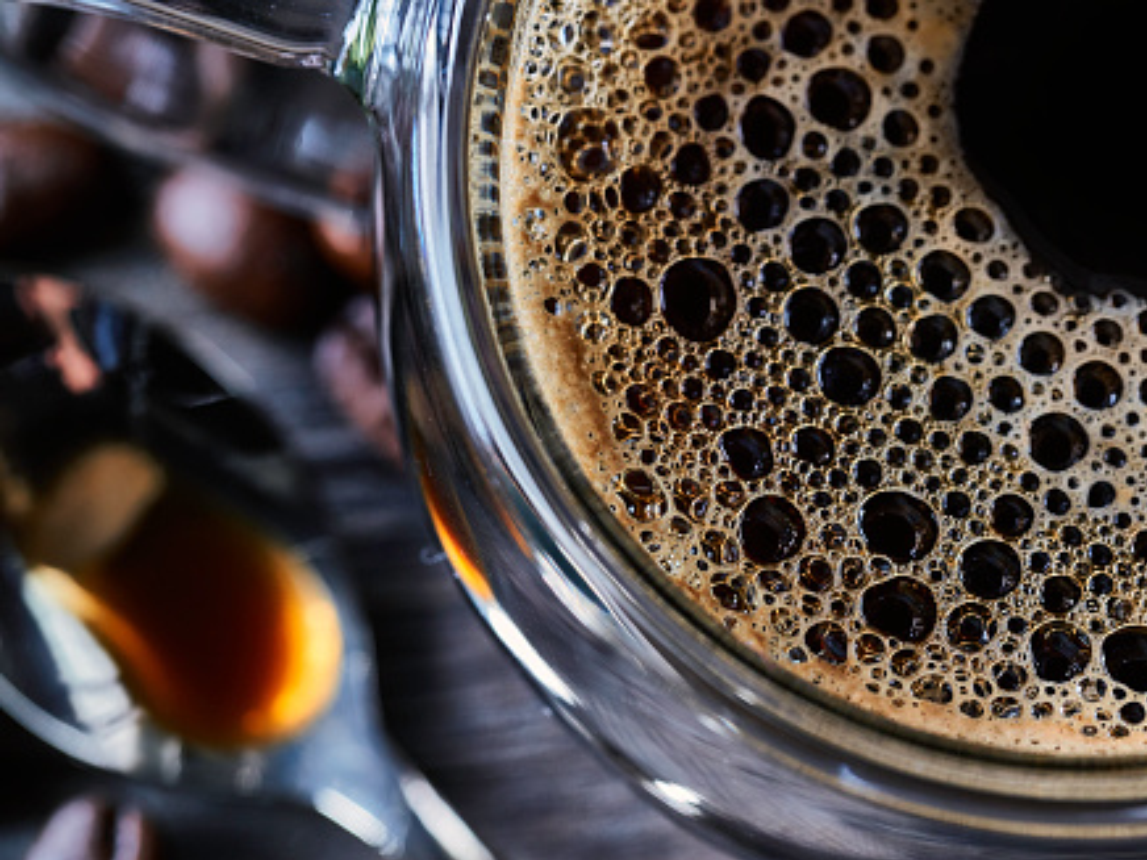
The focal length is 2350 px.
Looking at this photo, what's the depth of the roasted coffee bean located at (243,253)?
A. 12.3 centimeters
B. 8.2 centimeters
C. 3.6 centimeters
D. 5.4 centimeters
A
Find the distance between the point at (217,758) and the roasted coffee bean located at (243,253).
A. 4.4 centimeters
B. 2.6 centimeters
B
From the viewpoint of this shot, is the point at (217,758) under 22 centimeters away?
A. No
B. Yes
B
